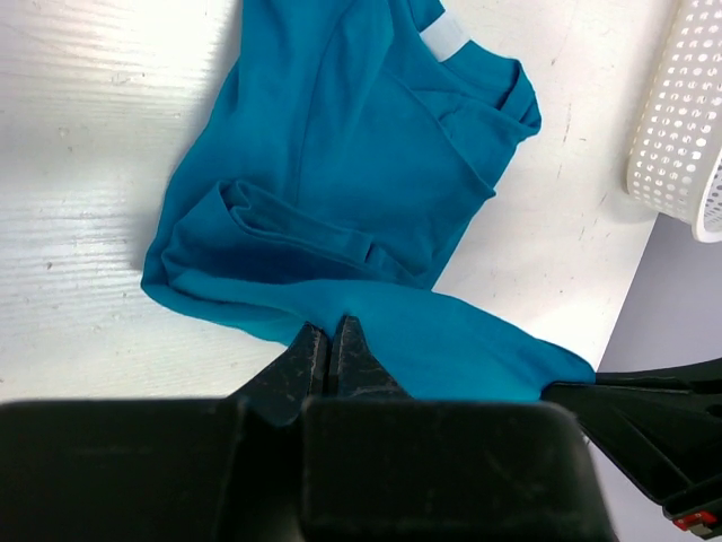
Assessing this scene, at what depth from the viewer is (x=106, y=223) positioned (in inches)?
8.16

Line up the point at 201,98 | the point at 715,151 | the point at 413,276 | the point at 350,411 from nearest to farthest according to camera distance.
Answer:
1. the point at 350,411
2. the point at 201,98
3. the point at 413,276
4. the point at 715,151

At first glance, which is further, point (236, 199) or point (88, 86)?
point (236, 199)

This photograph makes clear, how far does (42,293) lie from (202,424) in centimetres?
21.4

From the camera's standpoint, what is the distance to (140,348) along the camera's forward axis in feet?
0.791

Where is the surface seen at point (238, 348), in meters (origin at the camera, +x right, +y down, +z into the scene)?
(-0.072, 0.046, 0.278)

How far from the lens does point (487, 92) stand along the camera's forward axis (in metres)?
0.299

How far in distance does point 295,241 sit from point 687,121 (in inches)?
15.61

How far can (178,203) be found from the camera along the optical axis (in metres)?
0.219

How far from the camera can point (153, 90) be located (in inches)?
7.76

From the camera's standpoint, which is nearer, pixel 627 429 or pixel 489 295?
pixel 627 429

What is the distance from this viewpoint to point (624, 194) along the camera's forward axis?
501 mm

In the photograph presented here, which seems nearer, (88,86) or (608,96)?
(88,86)

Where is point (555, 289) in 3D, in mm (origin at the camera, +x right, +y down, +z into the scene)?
(228, 16, 494)

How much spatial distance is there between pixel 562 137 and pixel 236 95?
30.1cm

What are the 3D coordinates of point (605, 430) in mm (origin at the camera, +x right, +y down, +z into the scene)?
(142, 87, 246)

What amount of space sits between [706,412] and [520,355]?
3.55 inches

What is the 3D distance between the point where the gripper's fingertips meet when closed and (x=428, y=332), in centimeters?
4.7

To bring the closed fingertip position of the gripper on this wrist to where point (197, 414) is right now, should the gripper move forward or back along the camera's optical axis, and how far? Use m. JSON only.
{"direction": "back", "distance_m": 0.115}

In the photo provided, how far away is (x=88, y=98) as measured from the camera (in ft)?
0.606

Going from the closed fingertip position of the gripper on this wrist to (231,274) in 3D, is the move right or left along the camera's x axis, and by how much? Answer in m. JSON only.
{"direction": "left", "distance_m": 0.061}

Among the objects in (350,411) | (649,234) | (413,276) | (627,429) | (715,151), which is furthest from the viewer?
(649,234)

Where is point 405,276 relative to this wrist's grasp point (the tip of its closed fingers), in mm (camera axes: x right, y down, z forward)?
(43, -16, 169)

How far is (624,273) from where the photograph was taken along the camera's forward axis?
1.932 ft

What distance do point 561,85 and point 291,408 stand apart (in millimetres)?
385

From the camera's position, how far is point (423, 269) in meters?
0.330

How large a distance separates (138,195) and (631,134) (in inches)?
18.77
